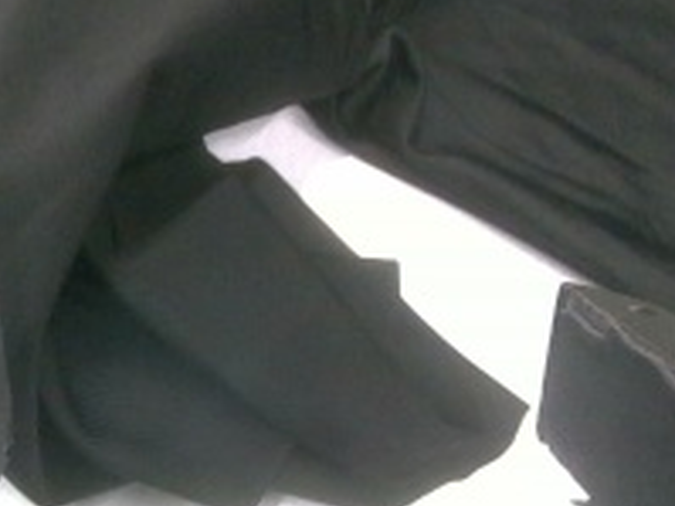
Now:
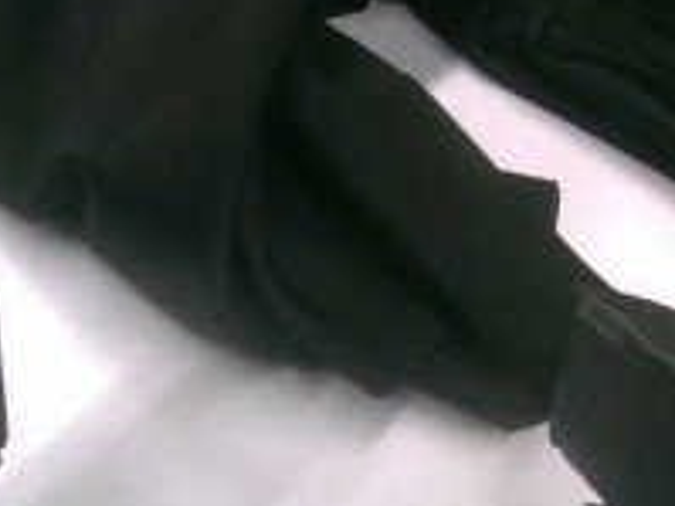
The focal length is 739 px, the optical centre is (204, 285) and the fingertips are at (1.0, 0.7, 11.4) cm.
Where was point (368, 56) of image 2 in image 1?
[228, 169]
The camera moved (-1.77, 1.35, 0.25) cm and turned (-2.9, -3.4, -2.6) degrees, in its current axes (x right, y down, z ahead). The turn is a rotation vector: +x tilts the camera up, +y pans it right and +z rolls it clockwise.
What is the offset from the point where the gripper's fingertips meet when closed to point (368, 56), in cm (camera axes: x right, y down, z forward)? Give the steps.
Same point in image 1: (228, 169)
Lens distortion: small
With the camera's turn undone = (228, 169) rotated by (2.9, 3.4, 2.6) degrees = (279, 132)
Shift in x = 279 - 368 = -89 px
Pixels from centre = 279 - 204 = 75 px
Depth = (focal length · move right - pixels from centre · move ahead) / shift = (739 · (-1.77) - 75 · 0.25) / (-89) = (-1308.03 - 18.75) / (-89) = -1326.78 / (-89) = 14.9 cm
Right of the camera = (x - centre x) · depth / focal length = (368 - 204) · 14.9 / 739 = 3.3 cm
Down from the camera = (y - centre y) · depth / focal length = (56 - 285) · 14.9 / 739 = -4.6 cm
From the fingertips = (right, down, depth) - fingertips = (3.3, -4.6, 14.9) - (1.0, 0.7, 11.4) = (2.3, -5.3, 3.5) cm
Between the fingers? no
